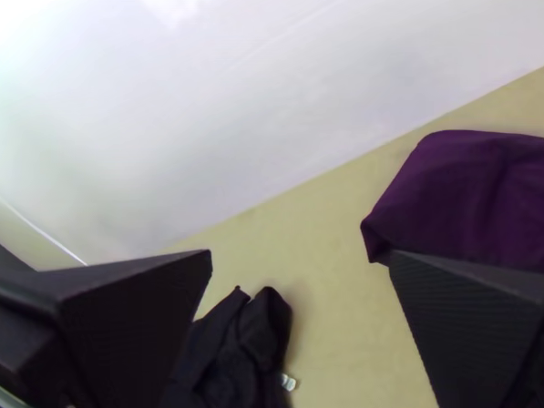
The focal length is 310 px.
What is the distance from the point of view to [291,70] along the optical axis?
1.690ft

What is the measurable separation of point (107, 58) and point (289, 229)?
48.2 cm

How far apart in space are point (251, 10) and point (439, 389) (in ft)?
1.739

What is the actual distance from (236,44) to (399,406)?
56.9 centimetres

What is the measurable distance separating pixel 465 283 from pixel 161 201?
0.813 meters

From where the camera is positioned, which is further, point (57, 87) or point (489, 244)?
point (57, 87)

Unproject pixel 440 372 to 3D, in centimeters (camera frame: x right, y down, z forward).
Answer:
(4.6, 5.0, 7.1)

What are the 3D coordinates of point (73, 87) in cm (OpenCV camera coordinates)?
(-45.0, -24.3, 55.9)

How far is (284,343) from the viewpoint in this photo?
373 millimetres

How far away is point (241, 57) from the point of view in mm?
504

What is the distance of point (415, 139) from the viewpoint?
43.5cm

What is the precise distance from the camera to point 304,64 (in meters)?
0.503

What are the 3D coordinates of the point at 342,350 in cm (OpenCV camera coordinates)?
(7.7, 17.1, 32.9)

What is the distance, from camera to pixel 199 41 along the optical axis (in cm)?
48.6

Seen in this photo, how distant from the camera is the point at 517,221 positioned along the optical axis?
0.722 ft

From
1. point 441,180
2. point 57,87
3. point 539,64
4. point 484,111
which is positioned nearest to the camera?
point 441,180

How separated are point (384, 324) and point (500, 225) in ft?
0.537

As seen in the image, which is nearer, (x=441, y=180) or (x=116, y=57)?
(x=441, y=180)

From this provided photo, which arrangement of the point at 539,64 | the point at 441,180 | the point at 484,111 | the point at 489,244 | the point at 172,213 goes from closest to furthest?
1. the point at 489,244
2. the point at 441,180
3. the point at 484,111
4. the point at 539,64
5. the point at 172,213

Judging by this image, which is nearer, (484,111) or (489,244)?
(489,244)

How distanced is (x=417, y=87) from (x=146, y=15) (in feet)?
1.694

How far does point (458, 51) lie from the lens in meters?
0.439

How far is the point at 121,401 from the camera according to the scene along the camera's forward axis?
56 mm
